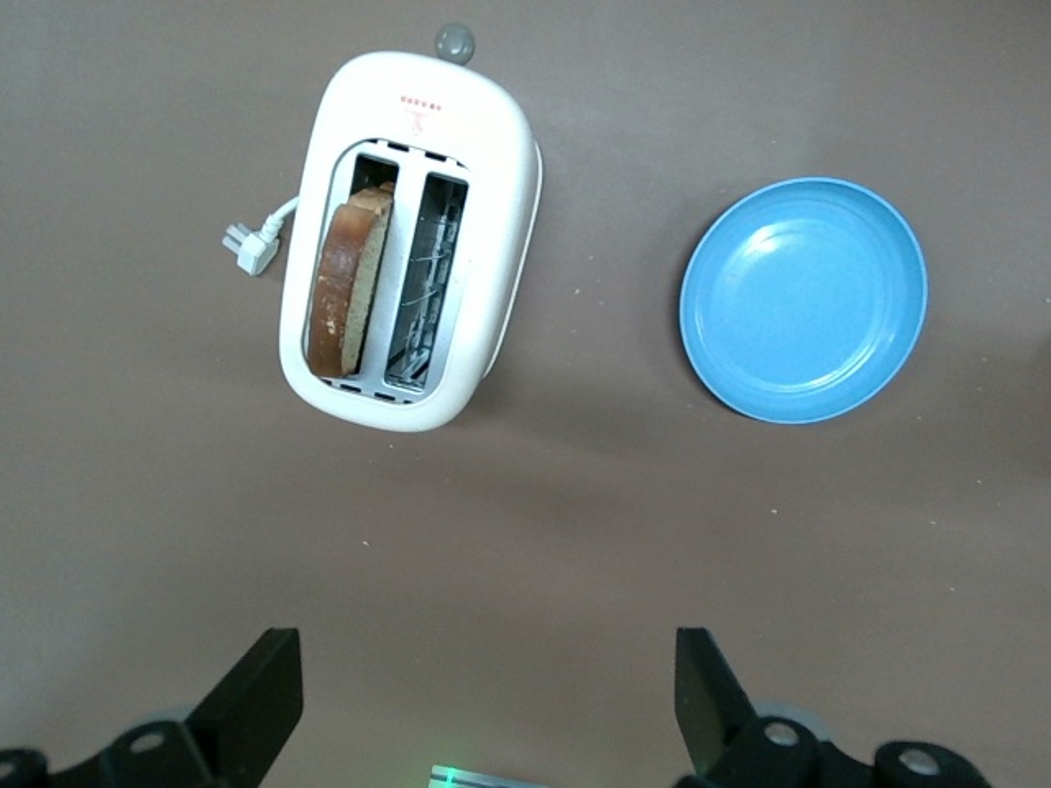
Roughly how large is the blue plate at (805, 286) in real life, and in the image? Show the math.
Real size ≈ 19.6 cm
Edge pixels: (713, 390), (894, 209)
Apparent size = √((894 − 713)² + (390 − 209)²) = 256 px
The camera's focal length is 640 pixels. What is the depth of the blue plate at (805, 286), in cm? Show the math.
Distance = focal length × real size / apparent size = 640 × 19.6 / 256 = 49.0 cm
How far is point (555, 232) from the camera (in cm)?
52.4
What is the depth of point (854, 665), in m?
0.616
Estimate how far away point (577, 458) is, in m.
0.571
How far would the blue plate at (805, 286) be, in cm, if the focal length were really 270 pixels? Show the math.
Distance = focal length × real size / apparent size = 270 × 19.6 / 256 = 20.7 cm
